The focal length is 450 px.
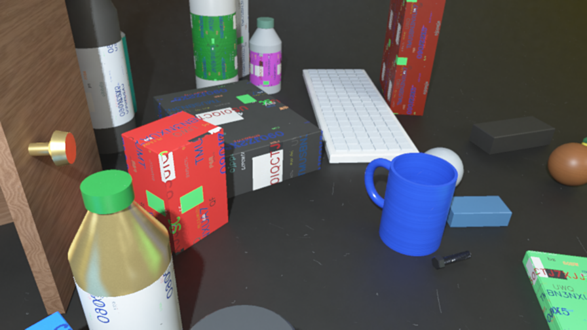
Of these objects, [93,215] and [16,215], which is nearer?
[93,215]

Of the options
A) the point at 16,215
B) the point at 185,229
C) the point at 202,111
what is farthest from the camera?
the point at 202,111

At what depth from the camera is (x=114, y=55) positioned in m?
0.578

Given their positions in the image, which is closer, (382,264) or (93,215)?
(93,215)

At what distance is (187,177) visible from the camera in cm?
43.0

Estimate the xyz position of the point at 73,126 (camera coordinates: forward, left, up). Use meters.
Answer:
(0.427, 0.211, 0.037)

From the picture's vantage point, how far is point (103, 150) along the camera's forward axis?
626 mm

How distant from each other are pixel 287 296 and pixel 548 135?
506mm

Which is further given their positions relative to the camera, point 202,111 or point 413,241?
point 202,111

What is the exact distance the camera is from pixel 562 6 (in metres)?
1.673

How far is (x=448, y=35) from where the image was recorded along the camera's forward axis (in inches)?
49.17

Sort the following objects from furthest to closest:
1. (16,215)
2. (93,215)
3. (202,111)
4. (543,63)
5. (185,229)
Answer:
(543,63) → (202,111) → (185,229) → (16,215) → (93,215)

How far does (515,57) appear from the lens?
1.092m

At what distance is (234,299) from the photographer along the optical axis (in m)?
0.410

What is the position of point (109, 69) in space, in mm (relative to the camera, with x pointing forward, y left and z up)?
(578, 238, 124)

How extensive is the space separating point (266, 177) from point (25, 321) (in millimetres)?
292

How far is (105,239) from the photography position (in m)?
0.274

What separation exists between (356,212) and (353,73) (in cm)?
44.5

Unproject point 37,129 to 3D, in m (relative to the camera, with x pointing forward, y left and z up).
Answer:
(0.347, 0.200, 0.028)

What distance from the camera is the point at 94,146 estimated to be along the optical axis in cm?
48.9

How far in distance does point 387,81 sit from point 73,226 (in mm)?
591

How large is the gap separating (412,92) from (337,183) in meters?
0.267

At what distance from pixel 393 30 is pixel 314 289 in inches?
20.94
